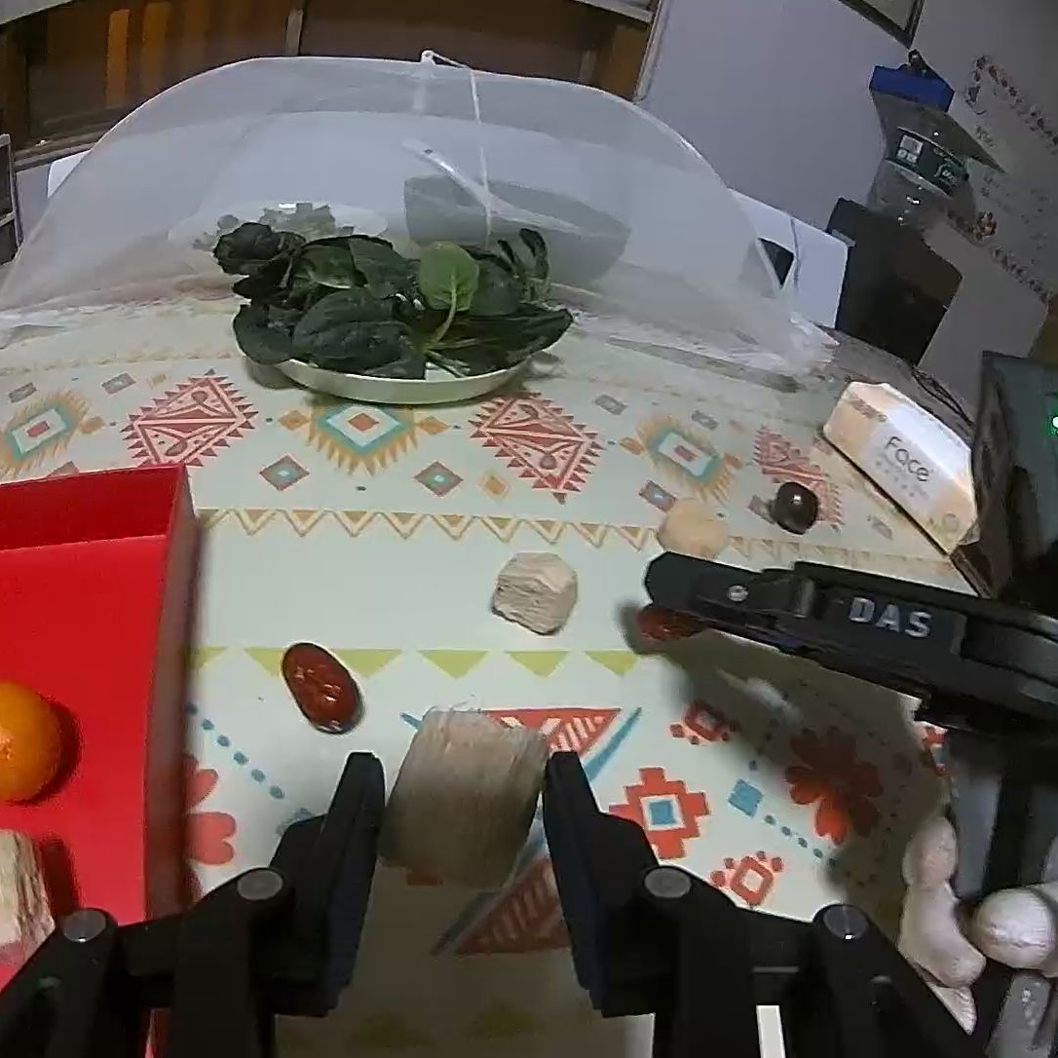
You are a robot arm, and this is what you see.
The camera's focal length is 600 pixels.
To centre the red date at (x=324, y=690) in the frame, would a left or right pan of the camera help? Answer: Left.
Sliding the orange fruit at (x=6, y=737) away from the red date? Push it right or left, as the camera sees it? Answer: Left.
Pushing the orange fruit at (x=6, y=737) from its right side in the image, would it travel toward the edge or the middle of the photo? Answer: The edge.
